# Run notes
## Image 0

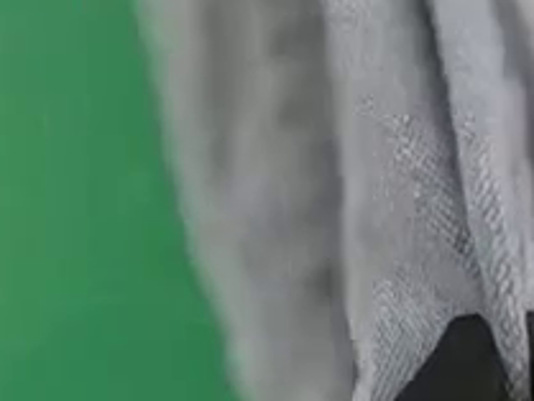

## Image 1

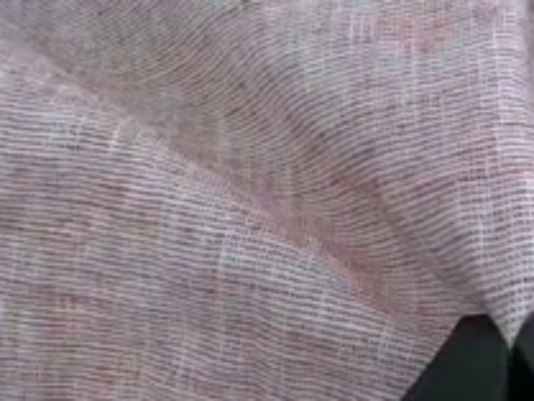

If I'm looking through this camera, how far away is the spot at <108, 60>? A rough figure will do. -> 19 centimeters.
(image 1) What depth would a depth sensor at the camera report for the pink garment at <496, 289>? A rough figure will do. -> 11 centimeters.
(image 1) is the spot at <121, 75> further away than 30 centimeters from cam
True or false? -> False.
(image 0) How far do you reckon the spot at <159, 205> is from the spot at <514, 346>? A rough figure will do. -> 15 centimeters.
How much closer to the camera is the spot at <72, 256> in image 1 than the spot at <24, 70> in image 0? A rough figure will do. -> 6 centimeters.
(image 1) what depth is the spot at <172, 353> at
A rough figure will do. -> 17 centimeters.
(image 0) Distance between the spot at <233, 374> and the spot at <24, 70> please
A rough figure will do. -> 10 centimeters.
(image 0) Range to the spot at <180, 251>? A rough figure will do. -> 23 centimeters.
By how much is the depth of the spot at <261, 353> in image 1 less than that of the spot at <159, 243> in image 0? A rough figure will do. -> 7 centimeters.
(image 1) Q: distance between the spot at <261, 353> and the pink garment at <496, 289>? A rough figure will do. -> 6 centimeters.
